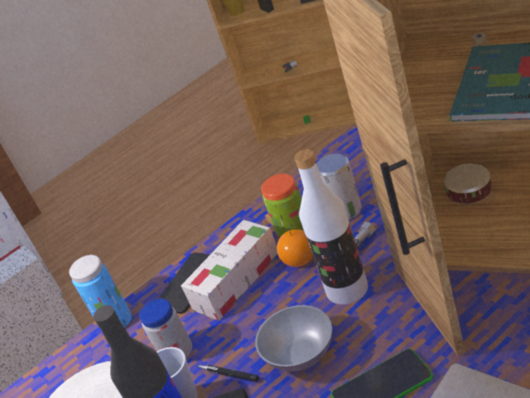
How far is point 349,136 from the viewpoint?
1858mm

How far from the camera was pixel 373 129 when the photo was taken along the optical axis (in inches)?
47.73

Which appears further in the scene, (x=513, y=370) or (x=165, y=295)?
(x=165, y=295)

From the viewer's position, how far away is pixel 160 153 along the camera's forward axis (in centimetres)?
386.6

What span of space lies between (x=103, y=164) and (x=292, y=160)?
0.962 meters

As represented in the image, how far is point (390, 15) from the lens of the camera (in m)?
0.963

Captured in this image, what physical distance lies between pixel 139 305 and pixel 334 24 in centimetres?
71.9

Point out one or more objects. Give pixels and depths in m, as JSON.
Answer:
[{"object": "jar", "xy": [282, 203], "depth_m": 1.580}]

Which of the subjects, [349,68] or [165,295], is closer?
[349,68]

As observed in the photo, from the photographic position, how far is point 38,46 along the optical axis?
3.717 m

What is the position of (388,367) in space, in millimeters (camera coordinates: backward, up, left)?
(-1325, -265, -195)

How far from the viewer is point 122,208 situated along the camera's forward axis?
11.843 feet

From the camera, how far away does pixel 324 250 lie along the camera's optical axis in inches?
54.91

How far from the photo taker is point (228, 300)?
1.536 metres

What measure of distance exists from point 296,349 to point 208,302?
19.1cm

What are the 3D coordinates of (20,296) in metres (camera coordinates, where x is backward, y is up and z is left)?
(-2.843, -0.328, 0.825)

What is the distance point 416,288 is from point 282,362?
0.253 m

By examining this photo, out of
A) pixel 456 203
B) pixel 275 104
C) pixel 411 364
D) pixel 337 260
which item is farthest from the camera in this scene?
pixel 275 104
